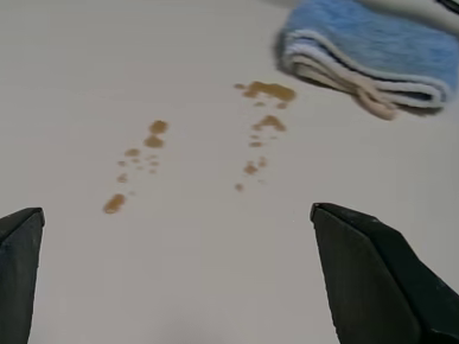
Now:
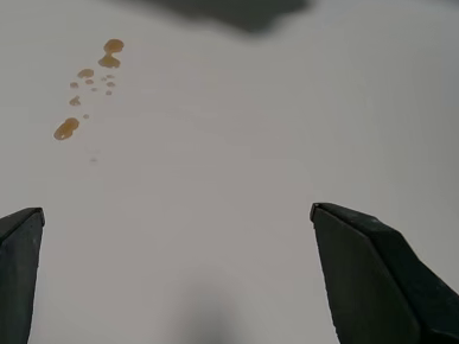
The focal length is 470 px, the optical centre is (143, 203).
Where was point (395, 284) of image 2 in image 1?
on the gripper
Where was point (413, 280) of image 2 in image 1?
on the gripper
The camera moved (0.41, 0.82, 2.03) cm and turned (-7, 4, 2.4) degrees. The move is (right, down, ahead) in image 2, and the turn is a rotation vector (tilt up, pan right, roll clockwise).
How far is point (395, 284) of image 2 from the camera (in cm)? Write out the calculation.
Same point in image 1: it moves with the camera, so can't triangulate
Depth: about 8.6 cm
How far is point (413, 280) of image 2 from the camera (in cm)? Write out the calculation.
Same point in image 1: it moves with the camera, so can't triangulate
Depth: about 8.7 cm
